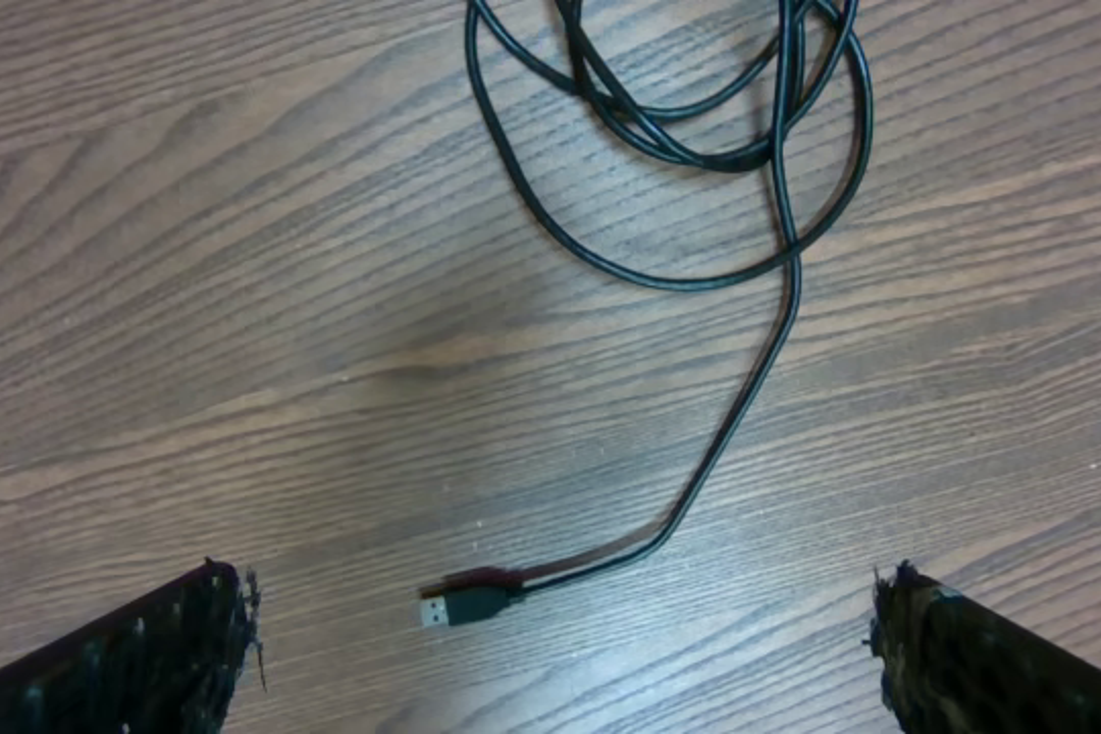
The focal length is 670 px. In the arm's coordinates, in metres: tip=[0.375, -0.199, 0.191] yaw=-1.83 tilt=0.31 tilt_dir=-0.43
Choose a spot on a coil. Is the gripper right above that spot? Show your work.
Coil: at (704, 111)
Where the gripper would land: (547, 376)
Error right in the image ≈ 0.064 m
Error up in the image ≈ 0.111 m
Image right, in the arm's axes = (cos(yaw), sin(yaw)) = (cos(-1.83), sin(-1.83)) = (-0.256, -0.967)
Image up, in the arm's axes = (-sin(yaw), cos(yaw)) = (0.967, -0.256)
Move = error right * image right + error up * image up = 0.064 * (-0.256, -0.967) + 0.111 * (0.967, -0.256) = (0.091, -0.090) m
Goal = tip + move = (0.375, -0.199) + (0.091, -0.090) = (0.466, -0.289) m
Length of the move = sqrt(0.091^2 + (-0.090)^2) = 0.128 m
Lined up (within 0.02 m)? 0.128 >= 0.02, so no
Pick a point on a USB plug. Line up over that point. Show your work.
USB plug: at (465, 604)
Where the gripper would land: (547, 376)
Error right in the image ≈ -0.038 m
Error up in the image ≈ -0.104 m
Image right, in the arm's axes = (cos(yaw), sin(yaw)) = (cos(-1.83), sin(-1.83)) = (-0.256, -0.967)
Image up, in the arm's axes = (-sin(yaw), cos(yaw)) = (0.967, -0.256)
Move = error right * image right + error up * image up = -0.038 * (-0.256, -0.967) + (-0.104) * (0.967, -0.256) = (-0.091, 0.063) m
Goal = tip + move = (0.375, -0.199) + (-0.091, 0.063) = (0.284, -0.136) m
Length of the move = sqrt((-0.091)^2 + 0.063^2) = 0.111 m
Lined up before the move (within 0.02 m)? 0.111 >= 0.02, so no
